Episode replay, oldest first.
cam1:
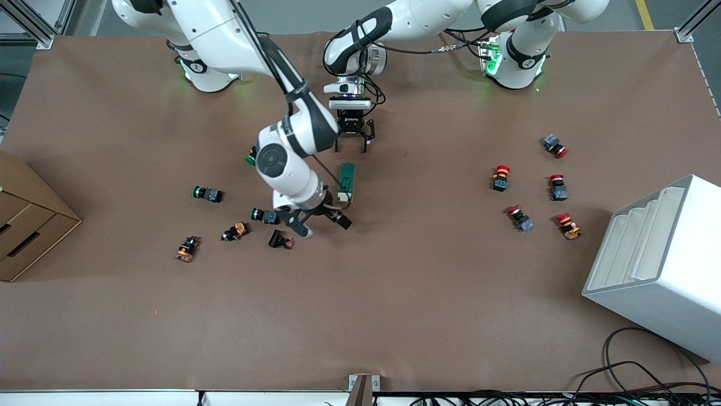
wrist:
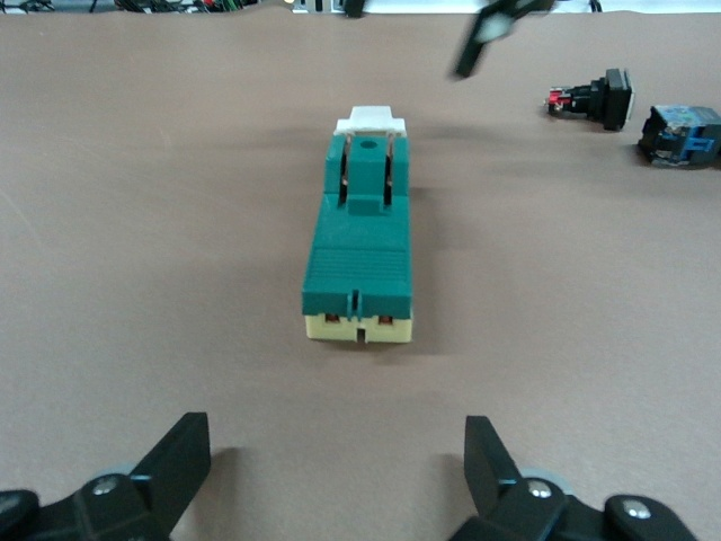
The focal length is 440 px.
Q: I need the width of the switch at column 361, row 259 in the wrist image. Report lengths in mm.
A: 42 mm
